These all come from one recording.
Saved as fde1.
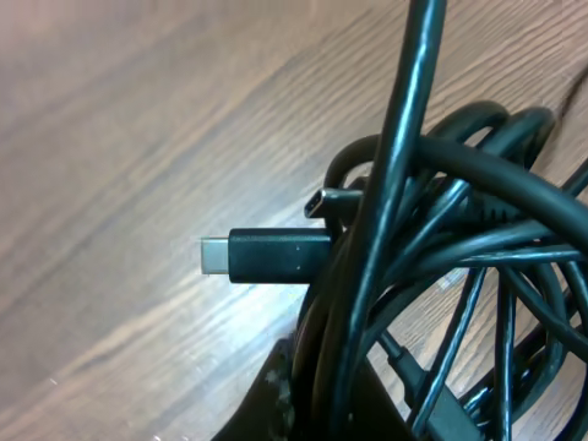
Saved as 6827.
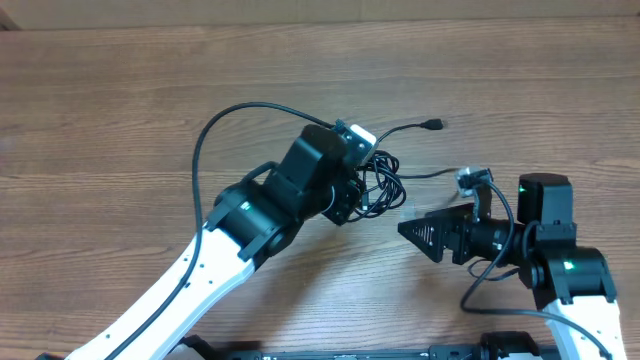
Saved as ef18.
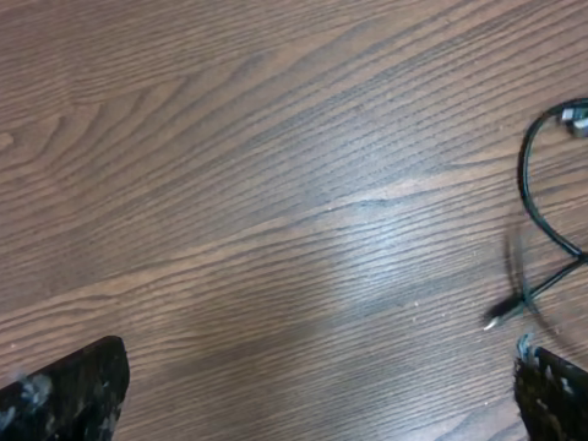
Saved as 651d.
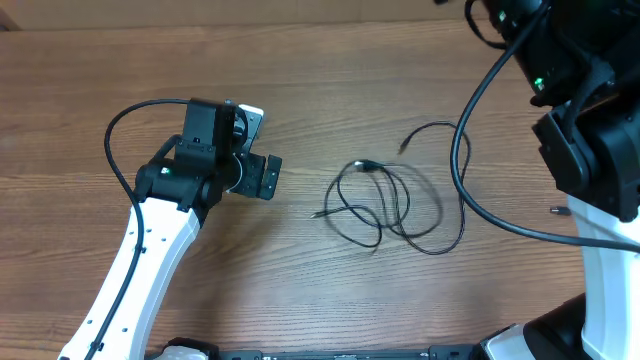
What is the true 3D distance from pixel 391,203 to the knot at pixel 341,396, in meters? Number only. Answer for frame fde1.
0.036
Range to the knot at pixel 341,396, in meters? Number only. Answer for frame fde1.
0.071
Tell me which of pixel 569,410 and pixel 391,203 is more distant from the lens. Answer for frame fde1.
pixel 569,410
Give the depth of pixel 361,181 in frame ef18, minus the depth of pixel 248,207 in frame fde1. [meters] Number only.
-0.075
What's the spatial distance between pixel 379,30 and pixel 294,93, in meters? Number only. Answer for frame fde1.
0.121
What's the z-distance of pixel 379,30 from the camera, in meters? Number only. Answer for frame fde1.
0.412
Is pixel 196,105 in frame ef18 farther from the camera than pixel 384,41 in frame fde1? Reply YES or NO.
NO.
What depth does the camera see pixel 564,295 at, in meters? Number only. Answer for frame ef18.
0.256
